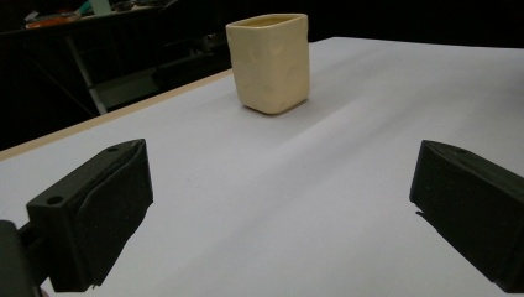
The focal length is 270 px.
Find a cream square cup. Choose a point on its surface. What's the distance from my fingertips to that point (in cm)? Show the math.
Where the fingertips would meet: at (286, 153), depth ~ 11.2 cm
Cream square cup: at (268, 45), depth ~ 29.9 cm
Forward = object depth - fingertip depth = 29.9 - 11.2 = 18.7 cm
Right of the fingertips ~ -0.2 cm
Down from the fingertips ~ -11.7 cm
Straight-line distance = sqrt(forward**2 + right**2 + down**2) = sqrt(18.7**2 + (-0.2)**2 + (-11.7)**2) = 22.1 cm
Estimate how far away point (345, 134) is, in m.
0.299
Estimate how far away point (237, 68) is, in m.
0.346
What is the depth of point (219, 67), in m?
1.505
